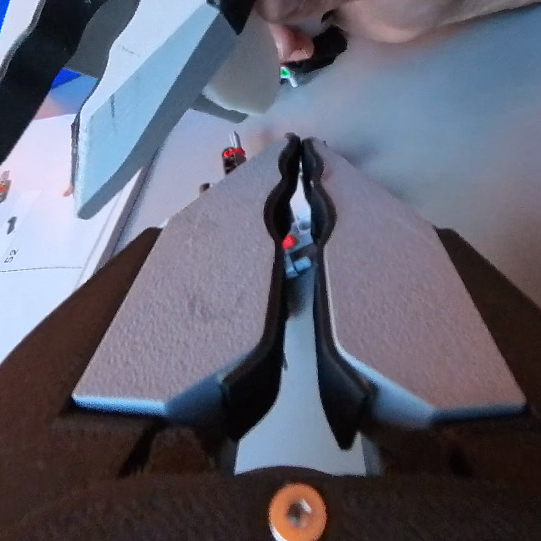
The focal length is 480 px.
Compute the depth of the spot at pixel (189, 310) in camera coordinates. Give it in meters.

0.081

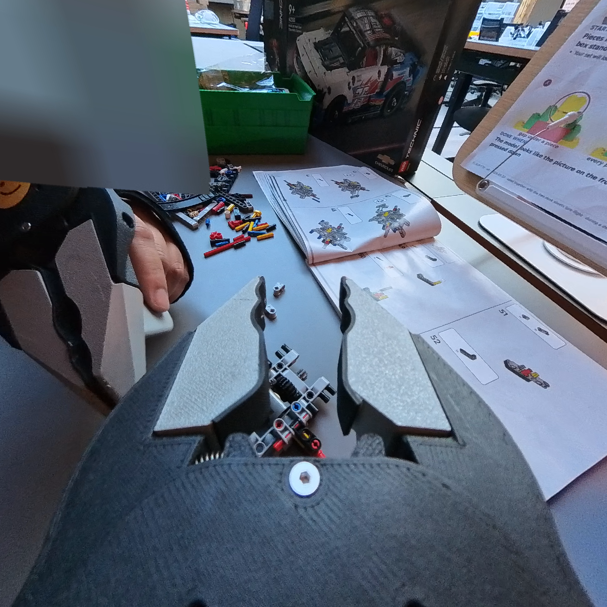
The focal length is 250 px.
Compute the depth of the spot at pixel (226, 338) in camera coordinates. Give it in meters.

0.090

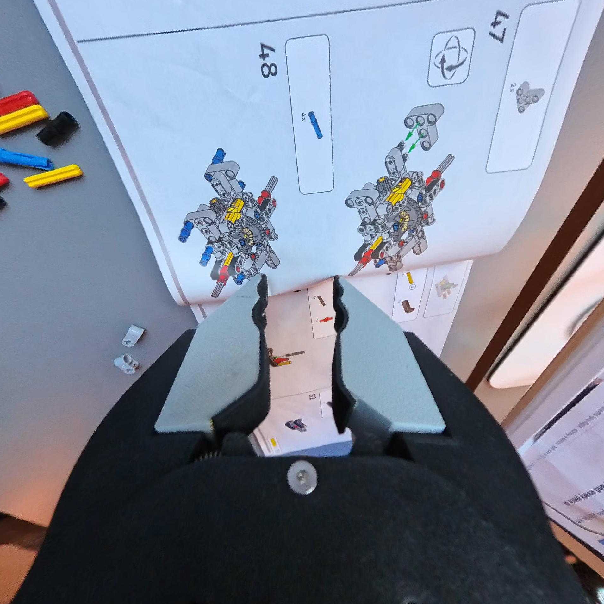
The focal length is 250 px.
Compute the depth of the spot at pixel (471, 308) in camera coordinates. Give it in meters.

0.210

